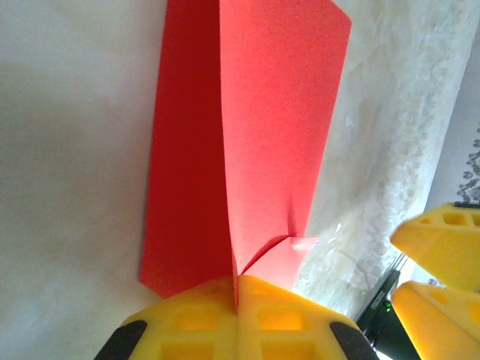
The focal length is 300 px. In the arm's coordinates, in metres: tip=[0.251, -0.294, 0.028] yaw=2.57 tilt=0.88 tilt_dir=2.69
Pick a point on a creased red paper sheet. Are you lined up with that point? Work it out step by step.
Creased red paper sheet: at (283, 48)
Spot straight below the gripper: (206, 272)
Error right in the image ≈ 0.034 m
Error up in the image ≈ 0.072 m
Image right, in the arm's axes = (cos(yaw), sin(yaw)) = (cos(2.57), sin(2.57)) = (-0.841, 0.541)
Image up, in the arm's axes = (-sin(yaw), cos(yaw)) = (-0.541, -0.841)
Move = error right × image right + error up × image up = 0.034 × (-0.841, 0.541) + 0.072 × (-0.541, -0.841) = (-0.068, -0.042) m
New position = tip + move = (0.251, -0.294) + (-0.068, -0.042) = (0.183, -0.336) m
Distance to move = √((-0.068)² + (-0.042)²) = 0.080 m
Lined up (within 0.02 m)? 0.080 ≥ 0.02, so no
